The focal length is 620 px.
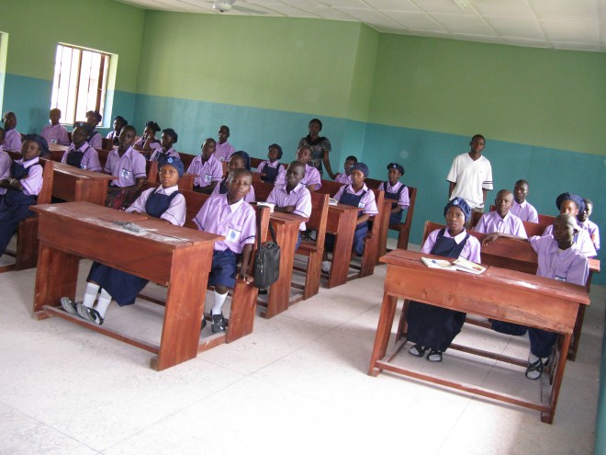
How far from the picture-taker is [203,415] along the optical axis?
3.12 meters

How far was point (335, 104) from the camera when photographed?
9.10 m

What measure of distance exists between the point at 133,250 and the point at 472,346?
2.76 metres

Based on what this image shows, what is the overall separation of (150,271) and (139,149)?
569cm

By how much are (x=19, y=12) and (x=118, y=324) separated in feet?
21.3

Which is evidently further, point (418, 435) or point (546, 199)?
point (546, 199)

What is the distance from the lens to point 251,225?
418 cm

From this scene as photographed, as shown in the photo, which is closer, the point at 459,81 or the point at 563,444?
the point at 563,444

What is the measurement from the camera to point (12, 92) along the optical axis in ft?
29.6

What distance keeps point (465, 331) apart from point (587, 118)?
14.8ft

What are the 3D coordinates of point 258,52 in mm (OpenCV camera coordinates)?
(-701, -2746, 9766)

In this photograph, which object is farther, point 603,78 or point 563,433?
point 603,78

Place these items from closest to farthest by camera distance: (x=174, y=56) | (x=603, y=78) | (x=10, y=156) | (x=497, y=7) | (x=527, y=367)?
(x=527, y=367) < (x=10, y=156) < (x=497, y=7) < (x=603, y=78) < (x=174, y=56)

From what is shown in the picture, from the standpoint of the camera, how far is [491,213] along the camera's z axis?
5.82 meters

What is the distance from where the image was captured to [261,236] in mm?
4082

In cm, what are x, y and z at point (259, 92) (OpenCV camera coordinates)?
(-69, -213, 979)

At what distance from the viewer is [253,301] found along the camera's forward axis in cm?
427

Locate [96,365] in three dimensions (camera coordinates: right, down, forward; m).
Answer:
(-1.16, 0.78, 3.51)

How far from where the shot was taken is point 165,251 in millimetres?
3453

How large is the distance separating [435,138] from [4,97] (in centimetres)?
629

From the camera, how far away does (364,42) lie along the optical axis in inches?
355

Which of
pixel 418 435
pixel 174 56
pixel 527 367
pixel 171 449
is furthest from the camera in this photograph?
pixel 174 56

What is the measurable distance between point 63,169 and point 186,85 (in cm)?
542
